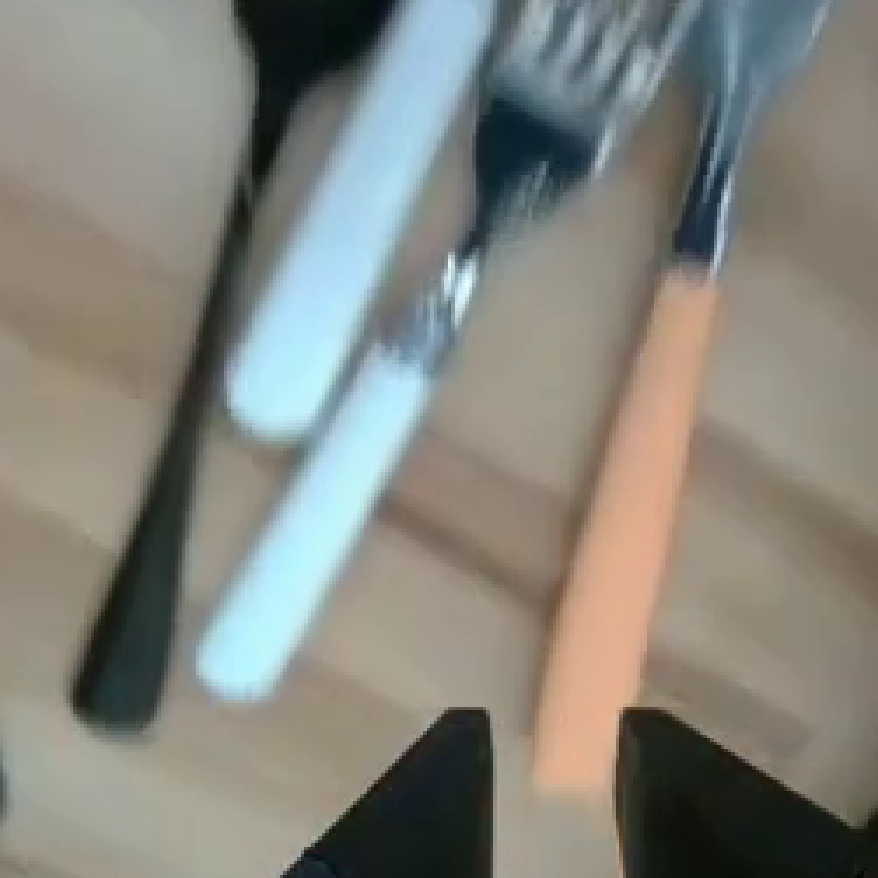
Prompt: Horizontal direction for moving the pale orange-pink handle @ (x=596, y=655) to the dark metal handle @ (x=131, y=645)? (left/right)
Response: left

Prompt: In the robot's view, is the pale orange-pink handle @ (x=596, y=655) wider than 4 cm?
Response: no

